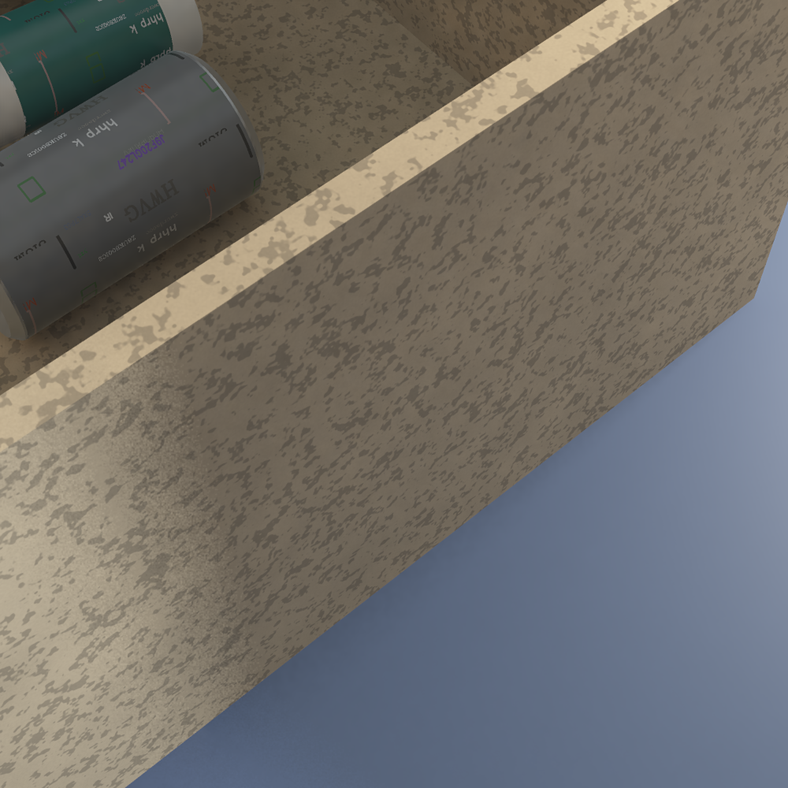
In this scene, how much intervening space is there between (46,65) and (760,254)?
286 millimetres

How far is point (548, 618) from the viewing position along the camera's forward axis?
51.8cm

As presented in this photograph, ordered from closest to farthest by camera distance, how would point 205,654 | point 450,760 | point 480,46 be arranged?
1. point 205,654
2. point 450,760
3. point 480,46

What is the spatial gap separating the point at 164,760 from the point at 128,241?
7.70 inches

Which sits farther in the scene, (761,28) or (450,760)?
(450,760)

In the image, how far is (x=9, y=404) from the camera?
1.020ft

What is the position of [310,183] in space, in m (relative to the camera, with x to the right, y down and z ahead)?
(-0.036, -0.091, 0.619)

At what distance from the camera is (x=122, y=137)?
54.9 centimetres

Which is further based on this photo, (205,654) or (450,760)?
(450,760)

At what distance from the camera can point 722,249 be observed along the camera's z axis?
0.523 m

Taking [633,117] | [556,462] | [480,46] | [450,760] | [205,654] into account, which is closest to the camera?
[633,117]

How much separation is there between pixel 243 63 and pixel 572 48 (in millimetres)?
320

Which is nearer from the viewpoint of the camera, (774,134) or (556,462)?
(774,134)

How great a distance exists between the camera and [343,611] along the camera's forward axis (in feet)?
1.690

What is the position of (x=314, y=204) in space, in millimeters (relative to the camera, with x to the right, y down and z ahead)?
(-19, -44, 338)

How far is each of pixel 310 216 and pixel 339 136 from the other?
304 millimetres

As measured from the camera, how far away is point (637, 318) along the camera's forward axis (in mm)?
512

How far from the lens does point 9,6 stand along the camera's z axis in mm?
676

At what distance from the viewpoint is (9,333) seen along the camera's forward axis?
55.7 cm

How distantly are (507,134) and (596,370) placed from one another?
17.7cm

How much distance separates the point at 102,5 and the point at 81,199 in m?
0.087

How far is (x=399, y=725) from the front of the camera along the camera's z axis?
499 mm

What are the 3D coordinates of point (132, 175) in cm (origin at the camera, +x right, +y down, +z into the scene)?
(-9.9, -8.3, 54.8)
